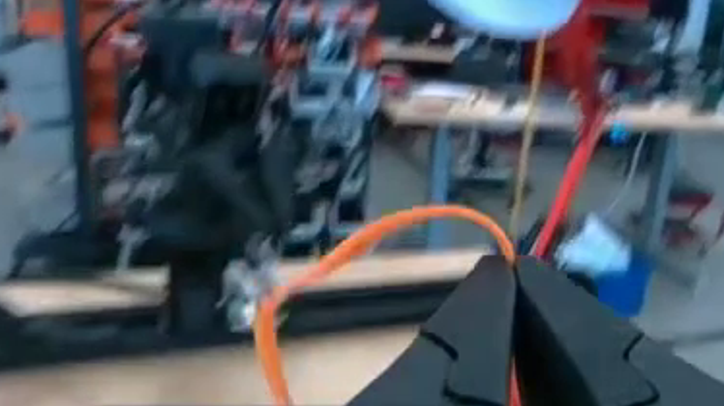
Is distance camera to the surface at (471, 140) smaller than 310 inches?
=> Yes.
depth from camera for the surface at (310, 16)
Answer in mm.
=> 2114 millimetres.
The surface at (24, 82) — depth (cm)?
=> 254.0 centimetres.
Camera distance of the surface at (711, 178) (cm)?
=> 425.1 centimetres.
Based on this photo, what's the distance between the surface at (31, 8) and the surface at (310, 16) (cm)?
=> 106.2 centimetres.
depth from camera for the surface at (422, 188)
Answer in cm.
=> 366.0 centimetres.
